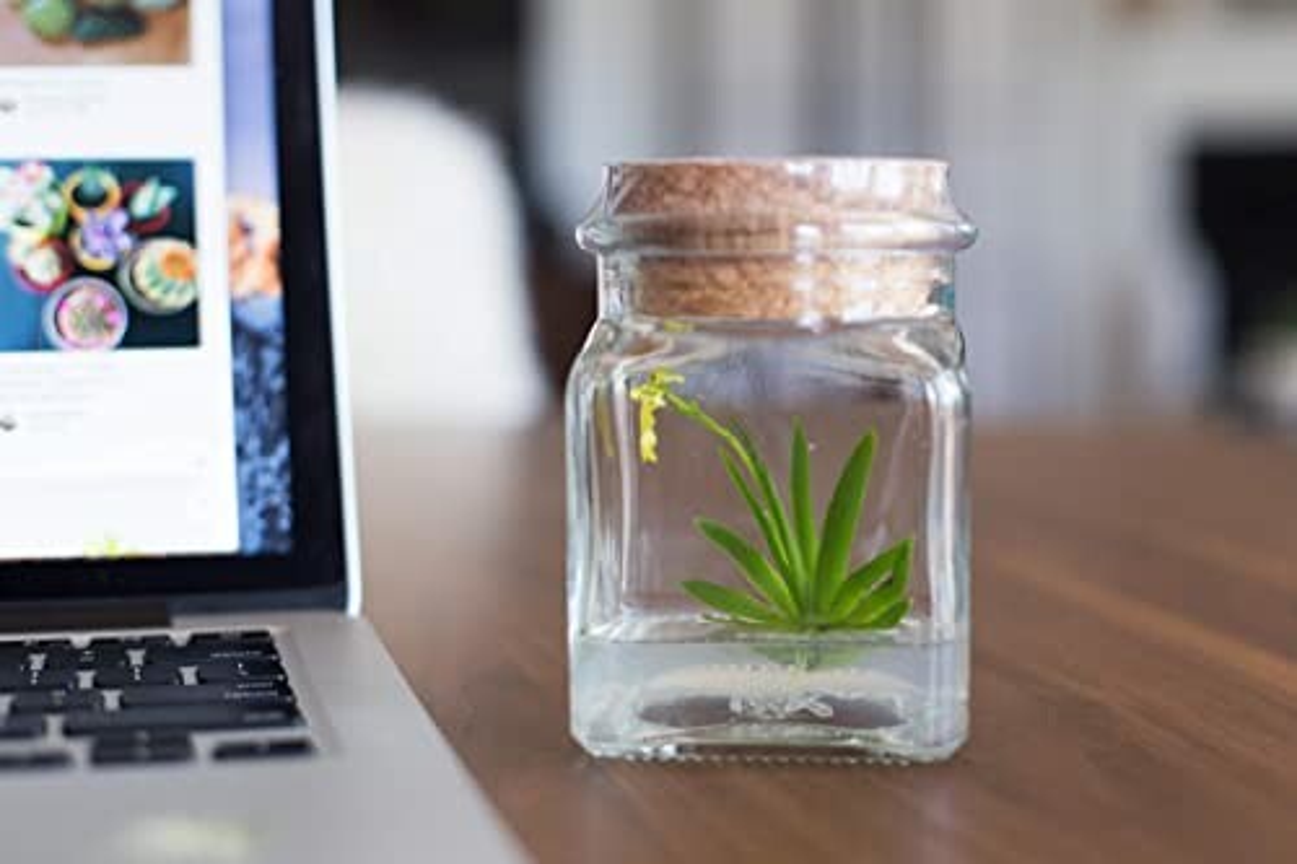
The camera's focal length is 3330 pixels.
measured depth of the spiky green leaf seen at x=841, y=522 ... 0.59 m
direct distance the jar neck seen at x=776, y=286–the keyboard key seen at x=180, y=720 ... 0.13 m
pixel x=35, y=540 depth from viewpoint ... 0.68 m
